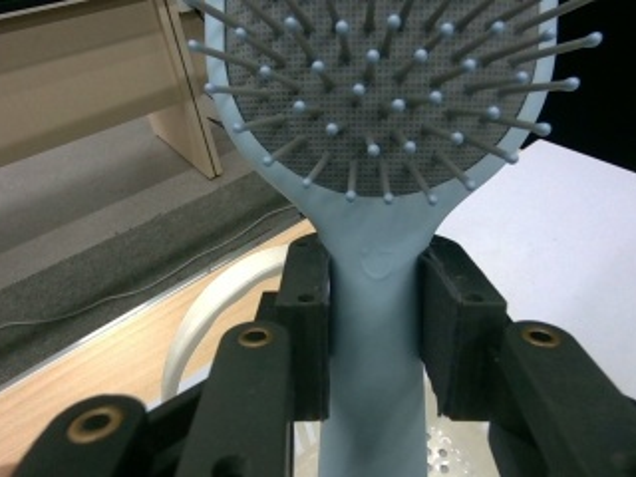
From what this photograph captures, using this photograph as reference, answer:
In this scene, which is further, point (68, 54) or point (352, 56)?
point (68, 54)

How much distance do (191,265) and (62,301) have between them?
0.384m

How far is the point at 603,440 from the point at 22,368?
140.8 cm

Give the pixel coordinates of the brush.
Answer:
(382,199)

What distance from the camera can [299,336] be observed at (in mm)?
77

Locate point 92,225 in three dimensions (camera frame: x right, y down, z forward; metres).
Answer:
(-0.814, -0.047, 1.588)

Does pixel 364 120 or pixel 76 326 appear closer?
pixel 364 120

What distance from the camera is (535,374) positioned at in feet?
0.198

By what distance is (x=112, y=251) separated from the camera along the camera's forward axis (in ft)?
4.816

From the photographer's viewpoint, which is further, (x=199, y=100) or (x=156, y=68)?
(x=199, y=100)

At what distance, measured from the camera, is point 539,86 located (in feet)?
0.252

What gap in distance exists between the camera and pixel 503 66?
7.9 cm

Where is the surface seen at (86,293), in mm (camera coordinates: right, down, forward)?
(-704, 167, 1339)

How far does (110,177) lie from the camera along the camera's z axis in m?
1.822

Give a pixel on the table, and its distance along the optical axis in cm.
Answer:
(611,259), 33.3 cm

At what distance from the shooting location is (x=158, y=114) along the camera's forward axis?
6.273ft

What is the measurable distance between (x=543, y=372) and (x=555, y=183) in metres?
0.410

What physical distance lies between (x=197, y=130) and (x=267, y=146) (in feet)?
5.445

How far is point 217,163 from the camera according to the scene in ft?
5.699
